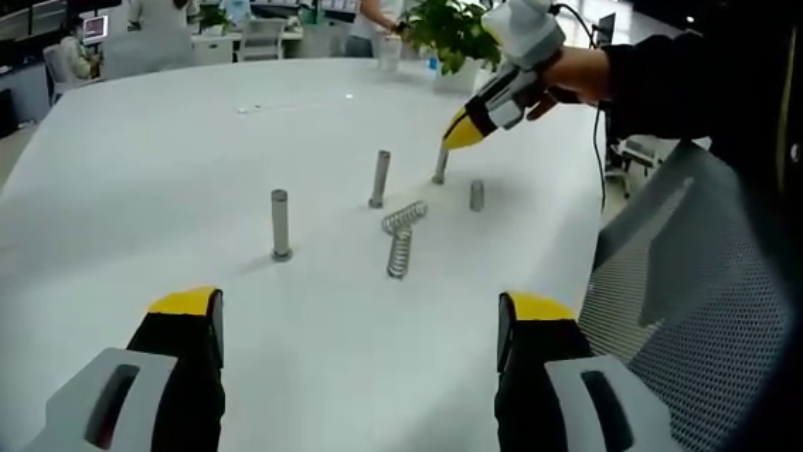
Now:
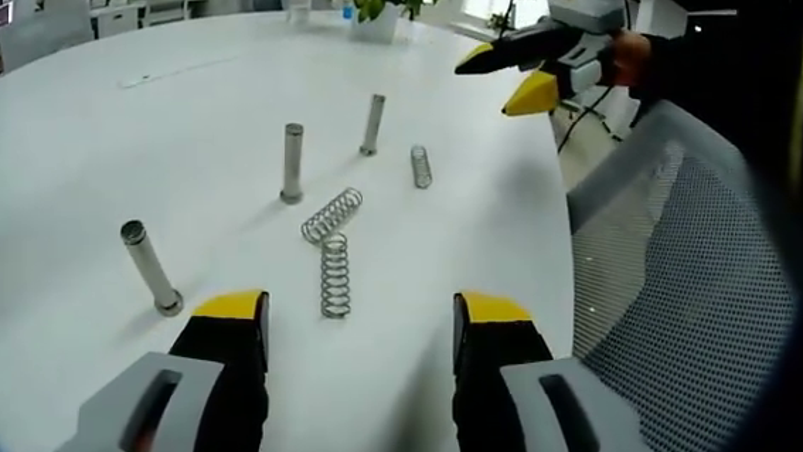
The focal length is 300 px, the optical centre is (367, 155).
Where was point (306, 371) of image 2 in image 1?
[368, 306]
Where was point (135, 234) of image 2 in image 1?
[281, 195]
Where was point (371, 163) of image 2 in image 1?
[439, 189]
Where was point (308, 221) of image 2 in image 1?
[387, 217]
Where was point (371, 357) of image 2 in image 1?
[415, 305]
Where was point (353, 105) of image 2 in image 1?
[429, 144]
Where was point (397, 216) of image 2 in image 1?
[452, 225]
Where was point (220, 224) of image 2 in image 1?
[323, 214]
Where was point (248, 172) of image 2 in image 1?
[345, 184]
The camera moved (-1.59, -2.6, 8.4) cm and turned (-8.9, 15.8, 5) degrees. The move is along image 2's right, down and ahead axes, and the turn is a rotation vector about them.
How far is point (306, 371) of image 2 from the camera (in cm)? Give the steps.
Same point in image 1: (368, 306)
Lens distortion: too large to triangulate
Depth by eye: about 11.2 cm
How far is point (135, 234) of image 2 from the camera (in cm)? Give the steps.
Same point in image 1: (281, 195)
Lens distortion: too large to triangulate
Depth by eye: about 9.1 cm
